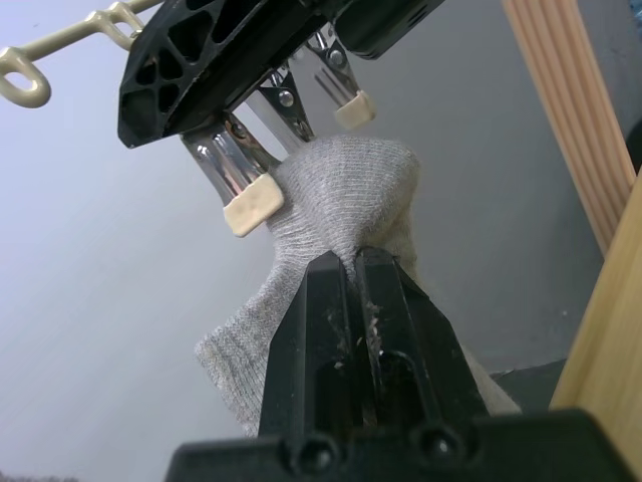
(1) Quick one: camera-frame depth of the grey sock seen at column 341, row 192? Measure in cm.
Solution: In camera coordinates, the grey sock seen at column 341, row 192 has a depth of 10.4 cm.
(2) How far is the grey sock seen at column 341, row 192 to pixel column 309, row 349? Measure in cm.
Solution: From the grey sock seen at column 341, row 192 to pixel column 309, row 349 it is 4.9 cm.
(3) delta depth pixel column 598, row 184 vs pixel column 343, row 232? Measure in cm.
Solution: Pixel column 598, row 184 is more remote from the camera than pixel column 343, row 232 by 28.6 cm.
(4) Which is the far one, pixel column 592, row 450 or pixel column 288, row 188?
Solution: From the camera's viewpoint, the farther of pixel column 592, row 450 and pixel column 288, row 188 is pixel column 288, row 188.
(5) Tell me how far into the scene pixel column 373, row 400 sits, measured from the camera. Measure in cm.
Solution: From where the picture was taken, pixel column 373, row 400 is about 6.7 cm away.
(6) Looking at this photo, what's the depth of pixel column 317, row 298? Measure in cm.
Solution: The camera is separated from pixel column 317, row 298 by 7.7 cm.
